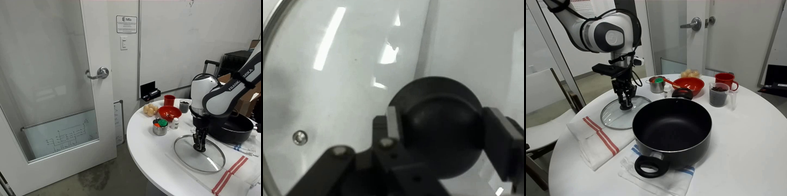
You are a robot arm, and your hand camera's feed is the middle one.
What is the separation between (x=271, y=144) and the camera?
0.21 m

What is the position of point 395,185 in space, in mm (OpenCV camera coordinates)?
(1, 28, 99)

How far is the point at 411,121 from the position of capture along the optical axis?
0.518 feet

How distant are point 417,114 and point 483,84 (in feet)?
0.25

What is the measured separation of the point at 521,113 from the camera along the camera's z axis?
217mm

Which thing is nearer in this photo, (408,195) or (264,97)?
(408,195)

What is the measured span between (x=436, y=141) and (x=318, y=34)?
10.7cm

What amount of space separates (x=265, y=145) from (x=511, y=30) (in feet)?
0.61

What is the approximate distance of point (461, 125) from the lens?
0.16 m

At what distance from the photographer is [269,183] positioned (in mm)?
210

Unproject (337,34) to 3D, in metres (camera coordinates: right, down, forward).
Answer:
(-0.038, -0.043, 0.204)

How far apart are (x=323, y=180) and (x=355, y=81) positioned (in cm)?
11.3

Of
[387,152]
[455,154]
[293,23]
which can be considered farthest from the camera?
[293,23]

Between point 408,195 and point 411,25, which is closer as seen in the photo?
point 408,195

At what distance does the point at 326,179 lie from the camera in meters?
0.10

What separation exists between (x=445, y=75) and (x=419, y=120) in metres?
0.06

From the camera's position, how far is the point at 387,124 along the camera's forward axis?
14.8 centimetres

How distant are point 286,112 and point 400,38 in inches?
3.66

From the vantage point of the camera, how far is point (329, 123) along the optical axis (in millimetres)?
211

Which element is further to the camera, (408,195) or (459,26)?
(459,26)

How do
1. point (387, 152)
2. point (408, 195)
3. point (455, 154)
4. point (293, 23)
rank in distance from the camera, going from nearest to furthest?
point (408, 195) → point (387, 152) → point (455, 154) → point (293, 23)

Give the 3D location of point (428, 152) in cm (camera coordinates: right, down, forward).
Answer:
(1.8, 2.8, 15.8)

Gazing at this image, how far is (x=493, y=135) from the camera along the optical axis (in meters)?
0.15
